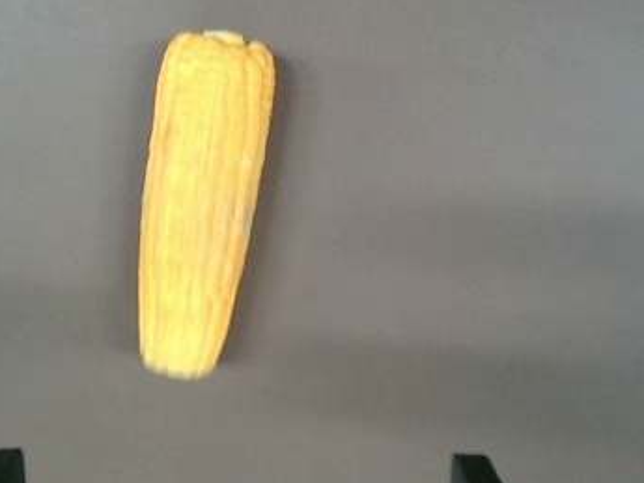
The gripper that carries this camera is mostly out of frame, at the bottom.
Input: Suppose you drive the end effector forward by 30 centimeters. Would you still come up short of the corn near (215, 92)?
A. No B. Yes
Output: A.
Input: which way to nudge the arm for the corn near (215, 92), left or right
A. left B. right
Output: A.
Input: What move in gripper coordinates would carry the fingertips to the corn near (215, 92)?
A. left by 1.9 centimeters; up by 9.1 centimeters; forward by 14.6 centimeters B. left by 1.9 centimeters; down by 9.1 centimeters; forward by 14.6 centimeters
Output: A.
